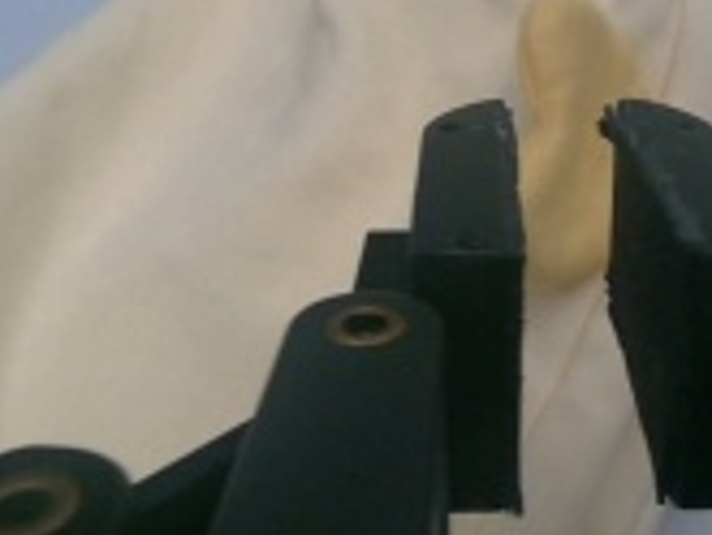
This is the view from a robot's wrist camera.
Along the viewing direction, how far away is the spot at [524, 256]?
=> About 0.078 m.
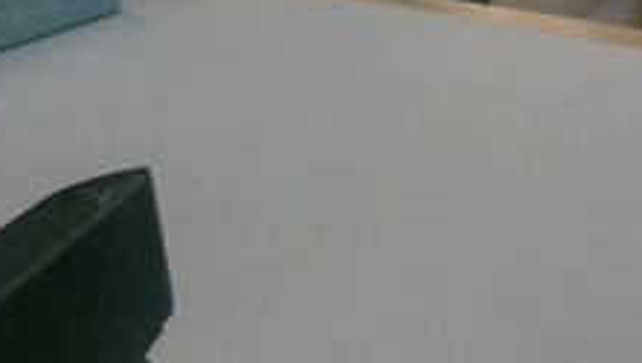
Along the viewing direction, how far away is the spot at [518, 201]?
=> About 0.286 m.
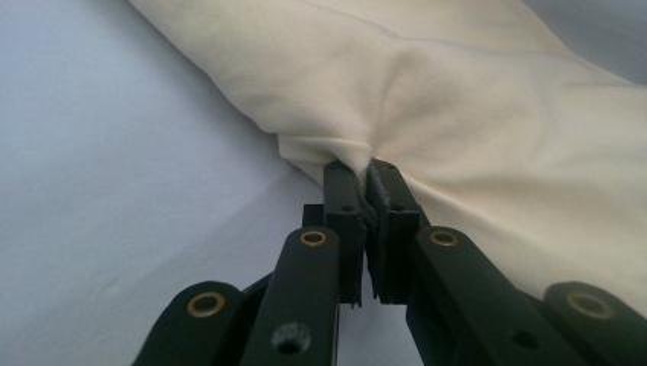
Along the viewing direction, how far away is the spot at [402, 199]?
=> About 0.084 m.
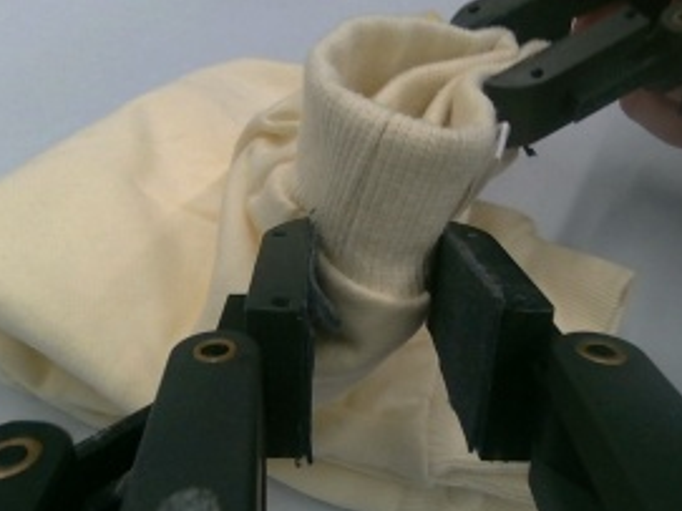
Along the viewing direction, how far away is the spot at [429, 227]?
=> About 0.099 m.
